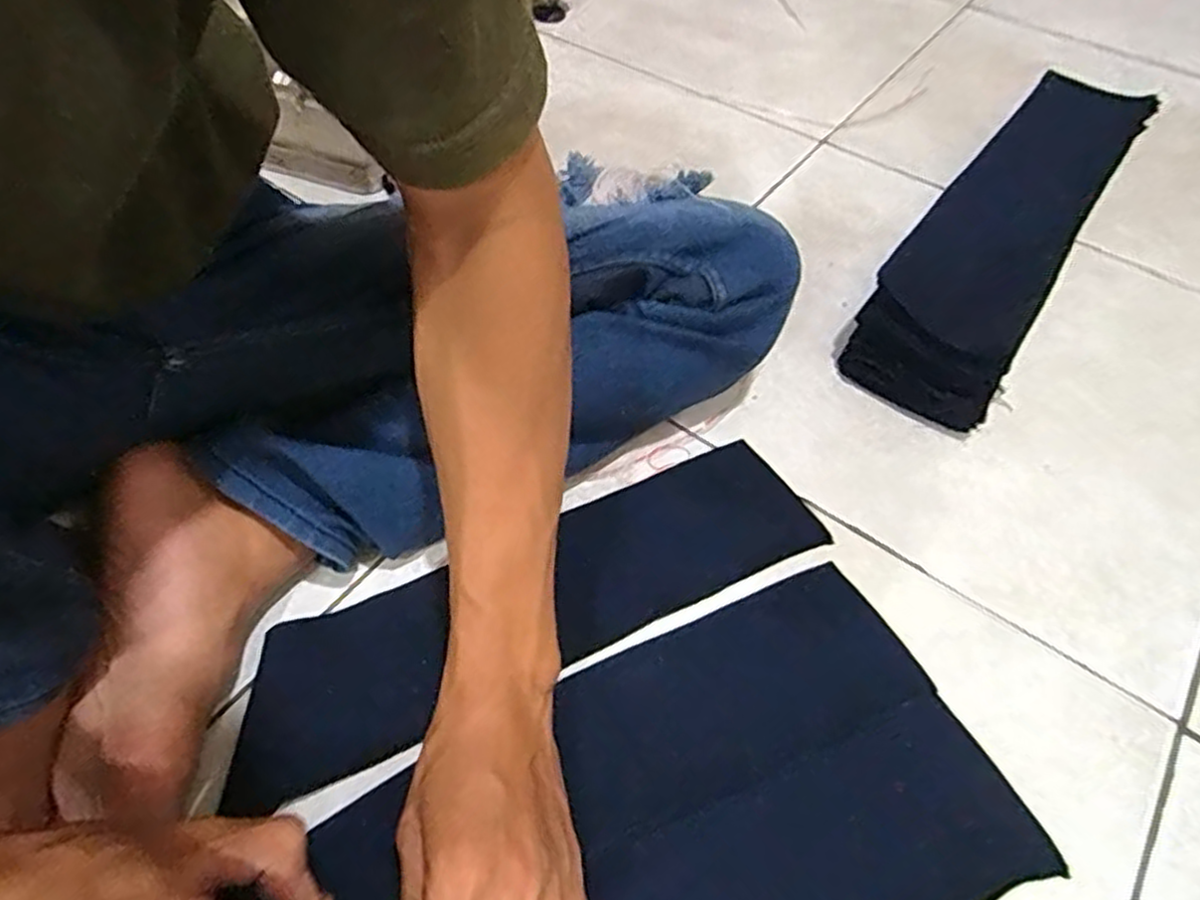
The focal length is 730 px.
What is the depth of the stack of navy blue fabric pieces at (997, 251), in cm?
58.7
